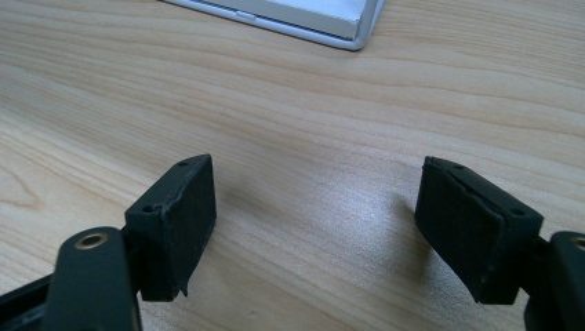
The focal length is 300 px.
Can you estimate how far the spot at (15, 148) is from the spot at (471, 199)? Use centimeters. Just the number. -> 15.9
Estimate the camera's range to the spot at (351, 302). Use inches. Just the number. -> 3.6
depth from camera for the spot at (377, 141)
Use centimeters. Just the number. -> 12.0
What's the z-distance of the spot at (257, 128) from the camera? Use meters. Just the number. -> 0.122
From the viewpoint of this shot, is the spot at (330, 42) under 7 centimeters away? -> No.
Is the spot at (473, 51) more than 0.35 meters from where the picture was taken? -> No.
